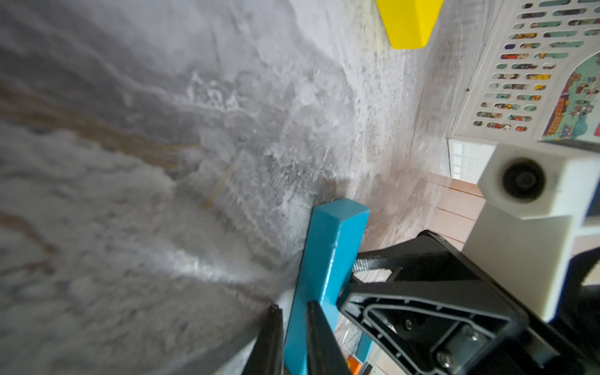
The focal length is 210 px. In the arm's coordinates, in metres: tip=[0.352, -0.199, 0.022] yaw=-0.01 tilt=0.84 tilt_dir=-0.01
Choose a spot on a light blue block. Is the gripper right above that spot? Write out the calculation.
Light blue block: pixel (338, 219)
Going straight down, the gripper lands at: (284, 301)
Gap right in the image ~ 0.018 m
Gap up in the image ~ 0.041 m
Image right, in the arm's axes = (cos(yaw), sin(yaw)) = (cos(-0.01), sin(-0.01)) = (1.000, -0.010)
Image up, in the arm's axes = (-sin(yaw), cos(yaw)) = (0.010, 1.000)
Move = gap right * image right + gap up * image up = 0.018 * (1.000, -0.010) + 0.041 * (0.010, 1.000) = (0.018, 0.041) m
Target = tip + move = (0.352, -0.199) + (0.018, 0.041) = (0.370, -0.158) m
Length of the move = sqrt(0.018**2 + 0.041**2) = 0.045 m
Lined up (within 0.02 m)? 0.045 >= 0.02, so no
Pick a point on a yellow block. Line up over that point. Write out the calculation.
Yellow block: pixel (409, 17)
Going straight down, the gripper lands at: (284, 301)
Gap right in the image ~ 0.056 m
Gap up in the image ~ 0.107 m
Image right, in the arm's axes = (cos(yaw), sin(yaw)) = (cos(-0.01), sin(-0.01)) = (1.000, -0.010)
Image up, in the arm's axes = (-sin(yaw), cos(yaw)) = (0.010, 1.000)
Move = gap right * image right + gap up * image up = 0.056 * (1.000, -0.010) + 0.107 * (0.010, 1.000) = (0.057, 0.106) m
Target = tip + move = (0.352, -0.199) + (0.057, 0.106) = (0.409, -0.093) m
Length of the move = sqrt(0.057**2 + 0.106**2) = 0.120 m
Lined up already (within 0.02 m)? 0.120 >= 0.02, so no
